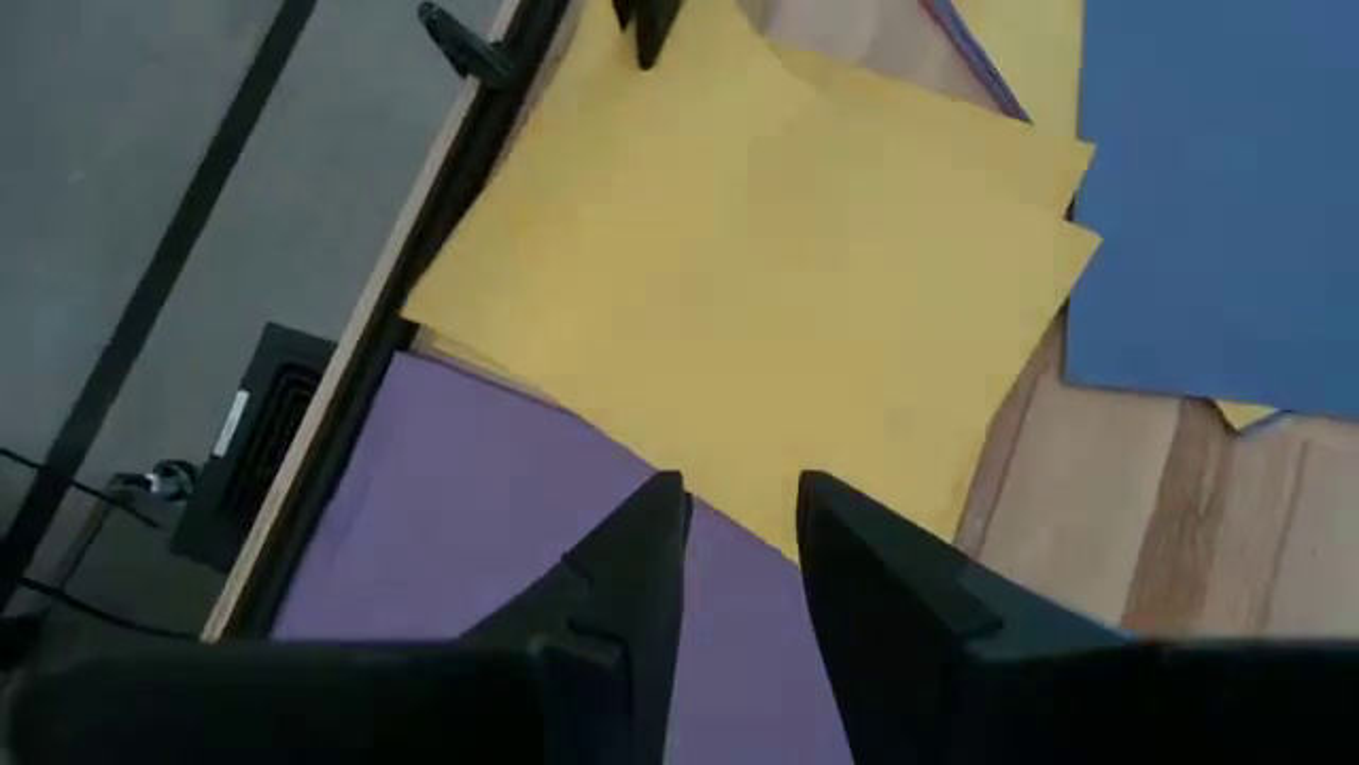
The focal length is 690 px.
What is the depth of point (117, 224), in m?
1.411
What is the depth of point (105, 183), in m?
1.434
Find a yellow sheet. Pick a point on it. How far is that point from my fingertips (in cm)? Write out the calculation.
Where the fingertips would meet: at (748, 509), depth ≈ 11.0 cm
Yellow sheet: at (737, 264), depth ≈ 38.4 cm
Forward = object depth - fingertip depth = 38.4 - 11.0 = 27.4 cm
Right of the fingertips ≈ 2.0 cm
Down from the fingertips ≈ -8.8 cm
Total distance = √(forward² + right² + down²) = √(27.4² + 2.0² + (-8.8)²) = 28.8 cm
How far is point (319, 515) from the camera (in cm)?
38.0
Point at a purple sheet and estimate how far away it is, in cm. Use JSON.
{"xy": [483, 479], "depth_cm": 37.6}
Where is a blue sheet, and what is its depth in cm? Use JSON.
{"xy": [1215, 298], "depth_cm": 35.3}
